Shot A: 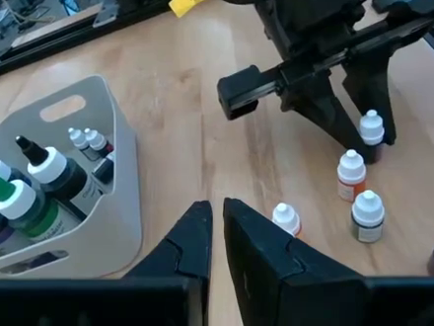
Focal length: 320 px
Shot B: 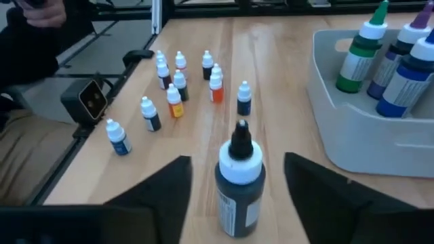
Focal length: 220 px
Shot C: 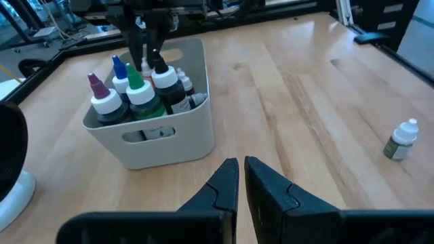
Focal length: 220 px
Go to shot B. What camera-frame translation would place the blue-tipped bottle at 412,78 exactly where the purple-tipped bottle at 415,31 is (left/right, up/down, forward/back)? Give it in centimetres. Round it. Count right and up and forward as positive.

1, 6, 1

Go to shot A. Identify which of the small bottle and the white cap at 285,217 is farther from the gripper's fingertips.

small bottle

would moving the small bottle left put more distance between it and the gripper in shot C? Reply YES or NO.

NO.

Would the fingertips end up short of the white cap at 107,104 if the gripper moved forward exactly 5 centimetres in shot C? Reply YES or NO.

YES.

